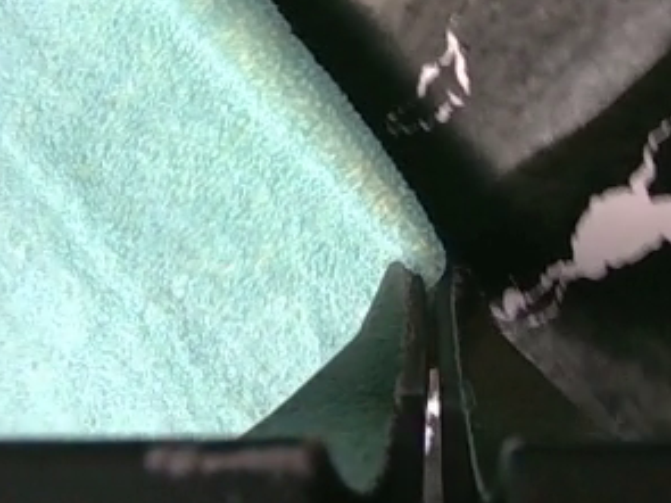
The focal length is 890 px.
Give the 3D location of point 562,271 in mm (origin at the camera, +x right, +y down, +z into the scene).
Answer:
(37, 3, 142)

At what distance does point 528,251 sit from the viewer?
0.474 ft

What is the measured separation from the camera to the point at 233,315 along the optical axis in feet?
0.562

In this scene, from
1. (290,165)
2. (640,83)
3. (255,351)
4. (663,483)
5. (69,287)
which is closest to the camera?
(663,483)

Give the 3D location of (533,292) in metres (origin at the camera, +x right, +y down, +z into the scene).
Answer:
(0.033, 0.007, 0.147)

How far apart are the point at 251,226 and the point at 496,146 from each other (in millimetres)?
47

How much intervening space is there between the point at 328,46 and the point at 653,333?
0.072 metres

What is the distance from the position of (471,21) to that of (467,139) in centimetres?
2.0

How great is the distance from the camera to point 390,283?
0.135 m

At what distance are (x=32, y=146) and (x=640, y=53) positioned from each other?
12.3 centimetres

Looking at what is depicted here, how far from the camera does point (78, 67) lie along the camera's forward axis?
0.170 meters

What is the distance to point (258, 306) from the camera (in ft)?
0.547

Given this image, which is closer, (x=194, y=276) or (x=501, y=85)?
(x=501, y=85)

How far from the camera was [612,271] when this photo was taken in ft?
0.449

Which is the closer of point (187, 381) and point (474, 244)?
point (474, 244)

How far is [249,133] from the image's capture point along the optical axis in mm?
152

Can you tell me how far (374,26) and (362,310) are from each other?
0.047 m

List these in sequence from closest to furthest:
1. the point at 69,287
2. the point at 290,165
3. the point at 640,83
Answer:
the point at 640,83, the point at 290,165, the point at 69,287

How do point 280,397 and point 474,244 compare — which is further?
point 280,397

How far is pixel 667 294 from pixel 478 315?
0.035 metres

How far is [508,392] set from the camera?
91 millimetres

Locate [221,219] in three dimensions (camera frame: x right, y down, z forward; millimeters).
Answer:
(-20, -6, 164)

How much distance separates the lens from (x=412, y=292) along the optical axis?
12.9 centimetres
